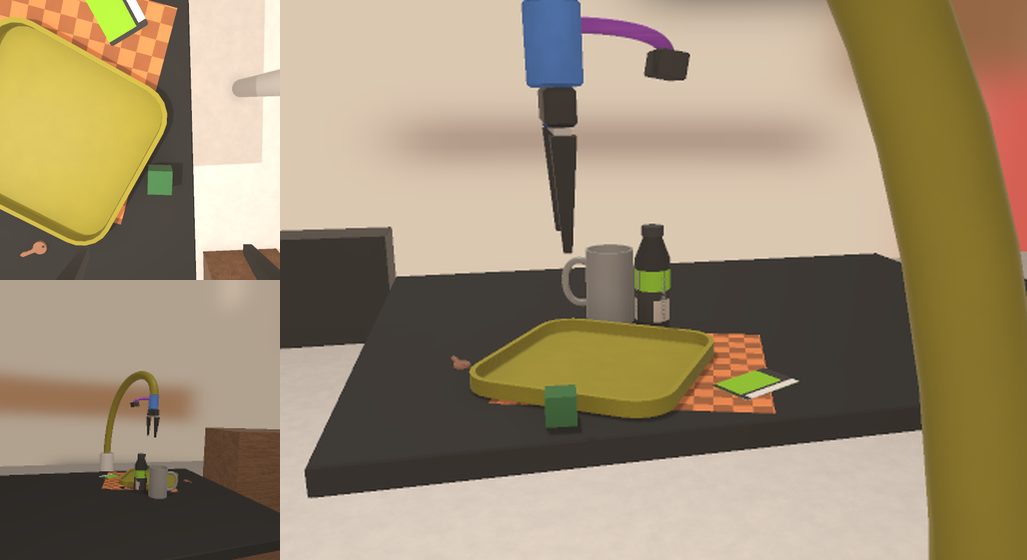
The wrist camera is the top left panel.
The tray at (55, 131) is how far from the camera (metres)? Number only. 0.329
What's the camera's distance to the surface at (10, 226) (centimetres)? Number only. 35.9
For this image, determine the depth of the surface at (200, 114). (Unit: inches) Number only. 49.1
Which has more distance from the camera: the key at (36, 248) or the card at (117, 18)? key
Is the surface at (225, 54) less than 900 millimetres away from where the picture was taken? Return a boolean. False
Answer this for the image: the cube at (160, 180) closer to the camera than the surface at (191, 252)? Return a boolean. True
